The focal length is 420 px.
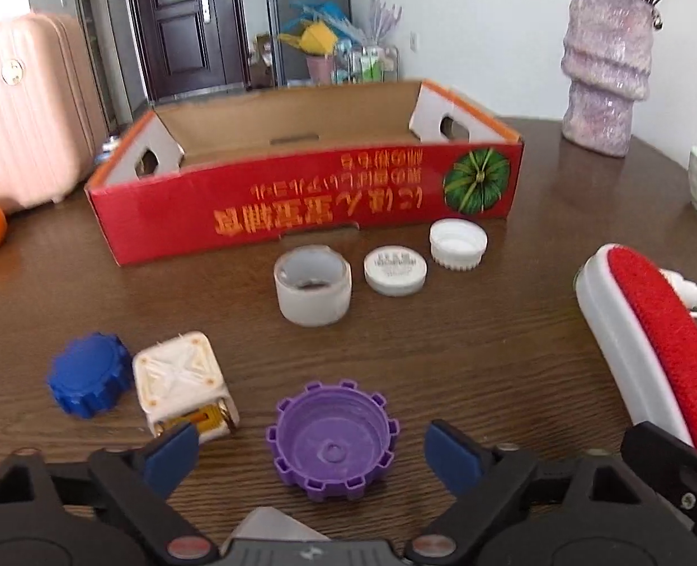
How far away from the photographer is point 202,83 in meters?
4.06

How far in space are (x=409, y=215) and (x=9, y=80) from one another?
0.43 metres

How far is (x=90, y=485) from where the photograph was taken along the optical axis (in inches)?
2.82

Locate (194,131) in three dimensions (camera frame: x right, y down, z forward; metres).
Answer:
(-0.177, -0.183, 0.449)

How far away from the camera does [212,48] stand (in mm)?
3840

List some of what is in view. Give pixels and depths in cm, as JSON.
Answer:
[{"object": "white cube", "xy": [182, 384], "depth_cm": 17.0}, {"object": "translucent cap", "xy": [313, 293], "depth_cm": 22.9}, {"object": "purple cap", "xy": [333, 448], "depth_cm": 16.5}, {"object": "blue cap", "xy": [89, 367], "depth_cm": 19.5}, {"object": "open red cardboard box", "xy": [305, 202], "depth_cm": 29.4}, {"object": "frosted plastic box", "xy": [279, 524], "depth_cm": 12.0}]

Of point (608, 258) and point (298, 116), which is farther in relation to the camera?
point (298, 116)

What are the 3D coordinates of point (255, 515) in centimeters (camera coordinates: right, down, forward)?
(-3.0, 7.7, 12.1)

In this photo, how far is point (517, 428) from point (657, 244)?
27.8 cm

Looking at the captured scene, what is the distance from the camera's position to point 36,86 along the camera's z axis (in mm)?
313

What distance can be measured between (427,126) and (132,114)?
4.00m

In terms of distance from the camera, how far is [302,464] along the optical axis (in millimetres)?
160

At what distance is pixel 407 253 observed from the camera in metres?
0.28

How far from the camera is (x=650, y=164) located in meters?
0.49

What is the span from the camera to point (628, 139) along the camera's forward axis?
1.605 feet

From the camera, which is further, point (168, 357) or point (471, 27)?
point (471, 27)

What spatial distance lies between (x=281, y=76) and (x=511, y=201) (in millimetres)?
2854

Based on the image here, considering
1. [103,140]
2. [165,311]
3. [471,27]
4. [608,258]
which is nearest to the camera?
[608,258]
